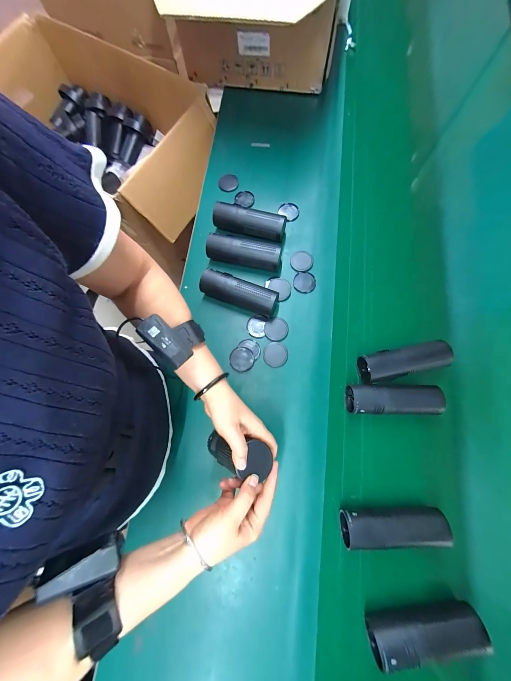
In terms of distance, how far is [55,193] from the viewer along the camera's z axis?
0.605ft

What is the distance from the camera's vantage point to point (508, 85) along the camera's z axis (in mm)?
1026

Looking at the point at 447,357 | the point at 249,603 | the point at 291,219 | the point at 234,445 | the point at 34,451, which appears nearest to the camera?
the point at 34,451

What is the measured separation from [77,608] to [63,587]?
26 millimetres

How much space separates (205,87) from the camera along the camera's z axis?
0.685 m

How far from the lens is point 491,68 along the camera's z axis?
1.028 meters

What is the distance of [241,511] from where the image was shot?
0.289 meters

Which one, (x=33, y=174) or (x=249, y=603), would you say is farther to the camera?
(x=249, y=603)

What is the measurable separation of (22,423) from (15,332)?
55mm

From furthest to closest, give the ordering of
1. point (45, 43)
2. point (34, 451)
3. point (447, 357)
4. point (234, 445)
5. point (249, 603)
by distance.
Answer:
point (45, 43)
point (447, 357)
point (249, 603)
point (234, 445)
point (34, 451)

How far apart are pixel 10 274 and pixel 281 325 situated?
439 mm

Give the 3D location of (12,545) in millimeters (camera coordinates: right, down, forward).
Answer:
(-147, 125, 152)

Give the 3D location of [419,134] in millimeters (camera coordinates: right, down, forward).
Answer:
(885, -1112, 1355)

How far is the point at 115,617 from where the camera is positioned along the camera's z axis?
24.0cm

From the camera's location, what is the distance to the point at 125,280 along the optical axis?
1.015 ft

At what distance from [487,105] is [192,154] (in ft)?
4.592

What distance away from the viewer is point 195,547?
273mm

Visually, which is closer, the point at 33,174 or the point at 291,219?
the point at 33,174

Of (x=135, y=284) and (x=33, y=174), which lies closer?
(x=33, y=174)

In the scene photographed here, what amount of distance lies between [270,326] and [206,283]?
16.2 cm

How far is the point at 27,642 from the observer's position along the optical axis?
0.710ft

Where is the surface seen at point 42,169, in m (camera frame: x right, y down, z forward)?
(-0.149, -0.120, 0.176)

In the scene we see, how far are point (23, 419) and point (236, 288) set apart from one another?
1.332 feet
